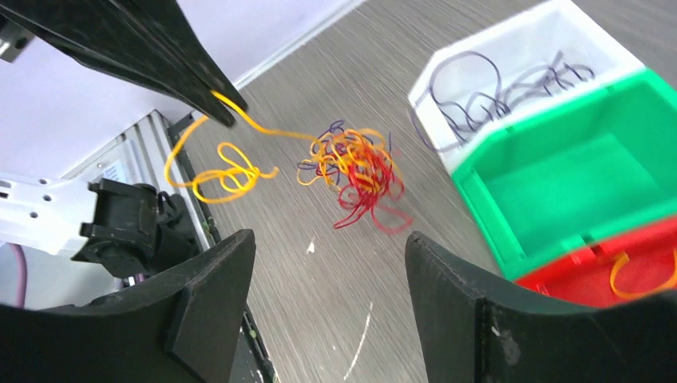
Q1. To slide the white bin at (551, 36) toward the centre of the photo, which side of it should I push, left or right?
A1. right

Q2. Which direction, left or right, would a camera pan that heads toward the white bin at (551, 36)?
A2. right

